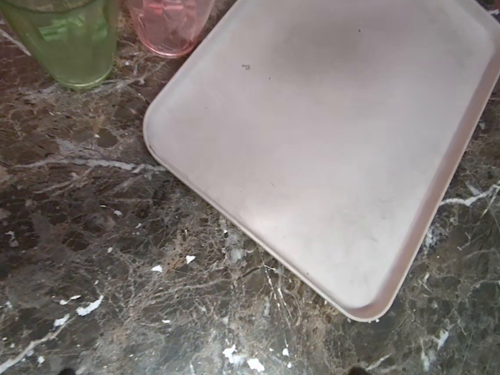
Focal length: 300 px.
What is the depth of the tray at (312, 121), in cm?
29.8
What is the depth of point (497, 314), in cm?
30.2
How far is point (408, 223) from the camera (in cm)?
29.8
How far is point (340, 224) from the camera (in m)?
0.28
